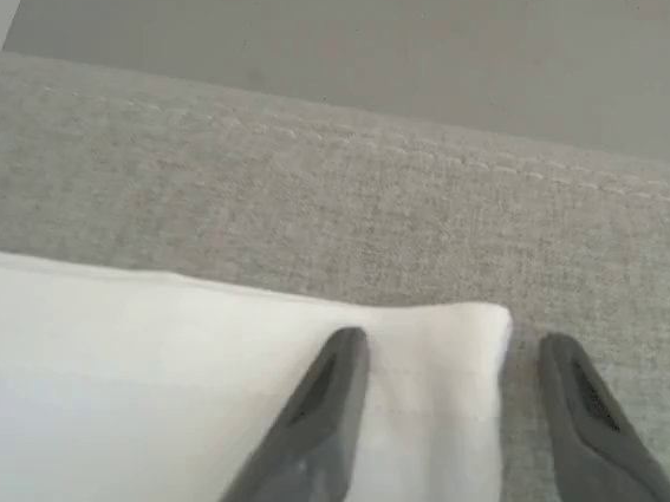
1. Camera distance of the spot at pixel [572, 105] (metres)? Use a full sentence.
The distance from the camera to the spot at pixel [572, 105] comes out to 0.505 m.
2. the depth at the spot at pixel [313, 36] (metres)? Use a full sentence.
In camera coordinates, the spot at pixel [313, 36] has a depth of 0.553 m.
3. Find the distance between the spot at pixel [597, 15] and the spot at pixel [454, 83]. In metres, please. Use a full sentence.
The distance separating the spot at pixel [597, 15] and the spot at pixel [454, 83] is roughly 0.151 m.
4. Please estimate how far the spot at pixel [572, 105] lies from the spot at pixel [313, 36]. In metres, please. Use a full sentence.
A string stretched from the spot at pixel [572, 105] to the spot at pixel [313, 36] would measure 0.244 m.
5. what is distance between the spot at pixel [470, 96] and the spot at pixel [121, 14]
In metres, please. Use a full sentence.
A straight line from the spot at pixel [470, 96] to the spot at pixel [121, 14] would be 0.333 m long.
